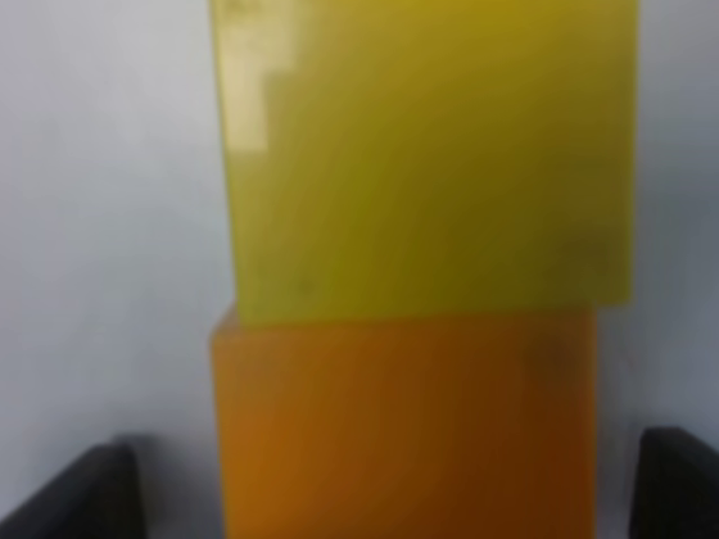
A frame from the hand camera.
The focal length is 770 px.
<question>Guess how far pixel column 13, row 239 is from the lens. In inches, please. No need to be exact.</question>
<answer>About 5in</answer>
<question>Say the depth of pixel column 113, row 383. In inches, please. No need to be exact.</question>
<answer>About 5in</answer>
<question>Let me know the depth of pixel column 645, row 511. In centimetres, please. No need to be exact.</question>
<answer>About 11cm</answer>
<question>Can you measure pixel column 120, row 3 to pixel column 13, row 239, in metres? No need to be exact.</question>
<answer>About 0.04m</answer>
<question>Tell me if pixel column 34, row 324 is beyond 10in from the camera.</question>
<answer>Nope</answer>
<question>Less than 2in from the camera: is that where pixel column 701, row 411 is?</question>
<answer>Nope</answer>
